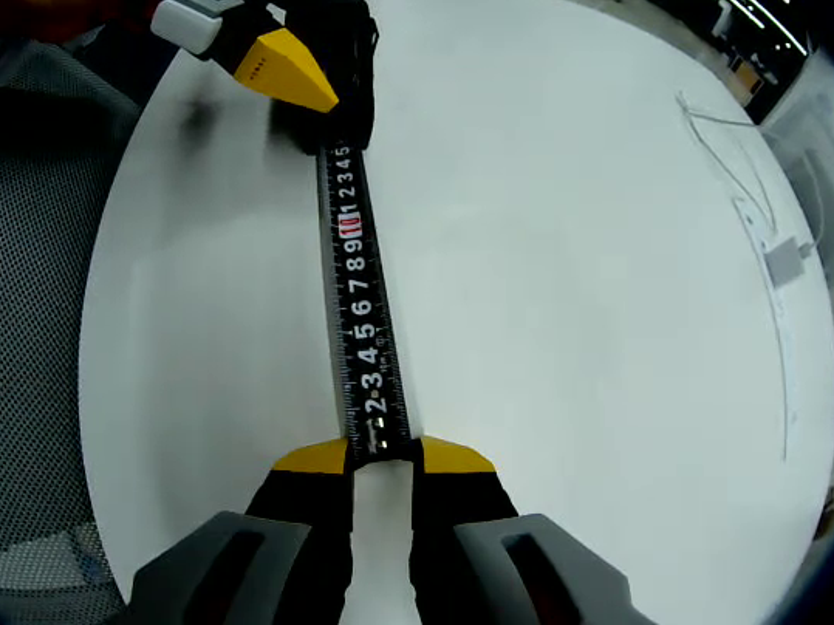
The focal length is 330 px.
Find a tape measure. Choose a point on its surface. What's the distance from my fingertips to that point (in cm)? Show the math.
Where the fingertips would meet: at (394, 426), depth ≈ 12.5 cm
Tape measure: at (365, 355), depth ≈ 12.0 cm
Ahead = object depth - fingertip depth = 12.0 - 12.5 = -0.5 cm
Right of the fingertips ≈ -1.1 cm
Down from the fingertips ≈ -3.3 cm
Total distance = sqrt(ahead^2 + right^2 + down^2) = sqrt((-0.5)^2 + (-1.1)^2 + (-3.3)^2) = 3.5 cm
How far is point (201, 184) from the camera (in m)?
0.171
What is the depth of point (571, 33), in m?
0.277
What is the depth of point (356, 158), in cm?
15.8
